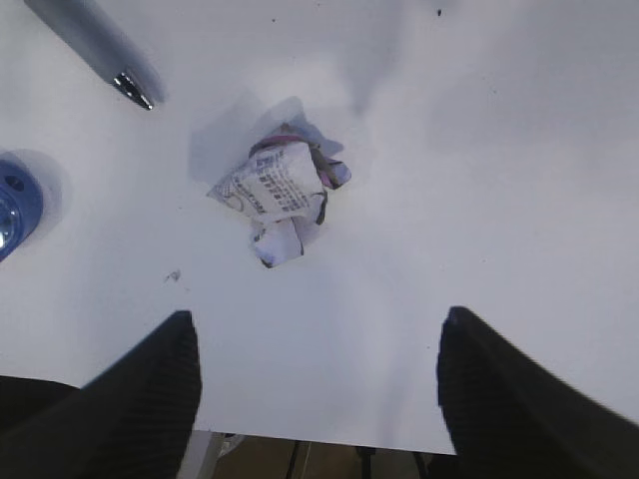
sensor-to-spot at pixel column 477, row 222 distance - 231 mm.
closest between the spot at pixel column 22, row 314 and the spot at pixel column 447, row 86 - The spot at pixel column 447, row 86.
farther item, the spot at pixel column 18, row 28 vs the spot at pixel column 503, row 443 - The spot at pixel column 18, row 28.
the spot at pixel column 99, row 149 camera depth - 210 mm.
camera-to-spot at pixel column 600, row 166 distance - 223 mm.
